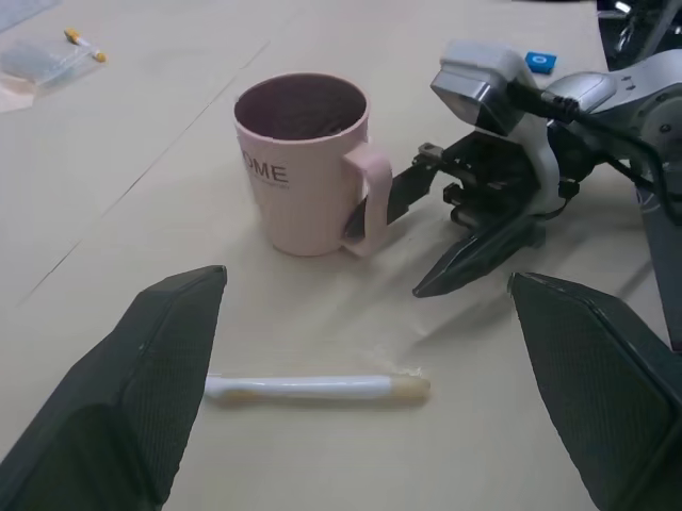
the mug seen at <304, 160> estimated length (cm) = 12
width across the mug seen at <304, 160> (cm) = 8
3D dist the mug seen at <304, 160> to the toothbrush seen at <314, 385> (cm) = 12
